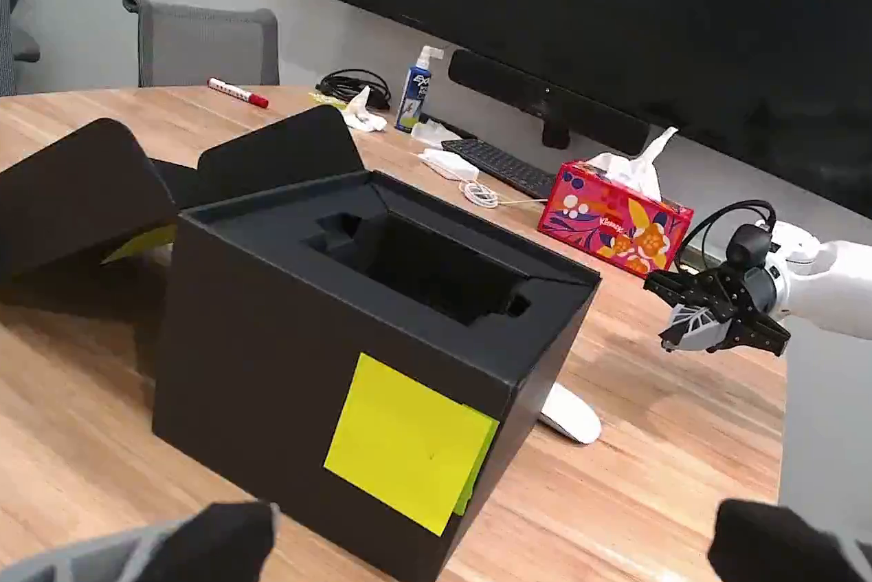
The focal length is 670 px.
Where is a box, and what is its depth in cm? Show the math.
Position in the image: (638, 232)
Opposite edges: (551, 193), (679, 248)
Span in pixels = √((679 - 551)² + (248 - 193)²) = 139 px
Actual span ≈ 22.7 cm
Distance = focal length · actual span / span in pixels = 670 · 22.7 / 139 = 109.4 cm
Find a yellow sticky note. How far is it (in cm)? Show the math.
Position in the image: (405, 445)
Opposite edges: (341, 413), (473, 481)
Span in pixels = √((473 - 341)² + (481 - 413)²) = 148 px
Actual span ≈ 8.0 cm
Distance = focal length · actual span / span in pixels = 670 · 8.0 / 148 = 36.2 cm
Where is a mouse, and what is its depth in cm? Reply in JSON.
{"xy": [570, 416], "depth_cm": 59.5}
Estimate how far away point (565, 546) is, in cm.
46.7
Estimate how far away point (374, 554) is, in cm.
38.5
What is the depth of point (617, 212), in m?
1.079
